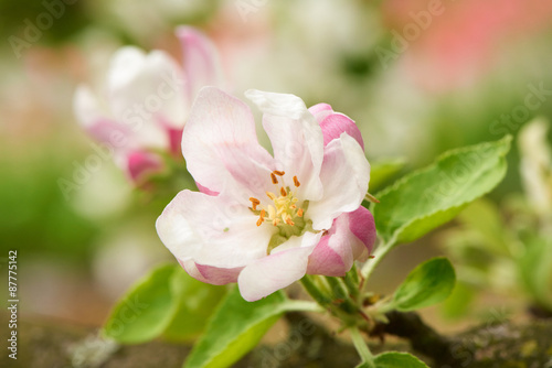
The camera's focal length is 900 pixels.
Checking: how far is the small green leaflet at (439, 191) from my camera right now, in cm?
17.1
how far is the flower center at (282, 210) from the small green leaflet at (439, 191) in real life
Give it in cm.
3.4
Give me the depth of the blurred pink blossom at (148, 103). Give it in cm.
21.6
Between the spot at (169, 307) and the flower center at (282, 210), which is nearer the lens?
flower center at (282, 210)
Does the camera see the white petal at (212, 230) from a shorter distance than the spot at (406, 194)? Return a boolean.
True
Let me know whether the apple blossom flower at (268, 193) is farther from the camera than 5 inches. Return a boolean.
True
